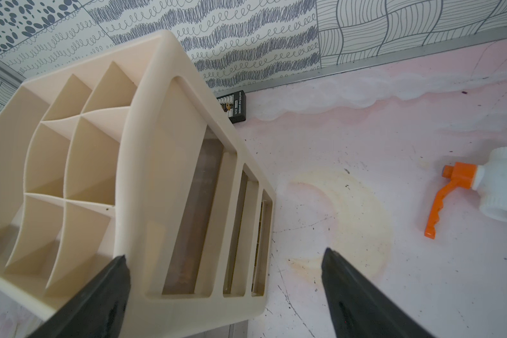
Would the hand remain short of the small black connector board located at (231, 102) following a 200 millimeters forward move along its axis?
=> yep
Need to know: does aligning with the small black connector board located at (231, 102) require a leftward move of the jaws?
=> nope
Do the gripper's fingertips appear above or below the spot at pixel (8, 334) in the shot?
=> above
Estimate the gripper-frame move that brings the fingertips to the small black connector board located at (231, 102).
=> 14 millimeters right / 45 millimeters down / 395 millimeters forward
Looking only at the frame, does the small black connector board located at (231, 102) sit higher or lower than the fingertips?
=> higher
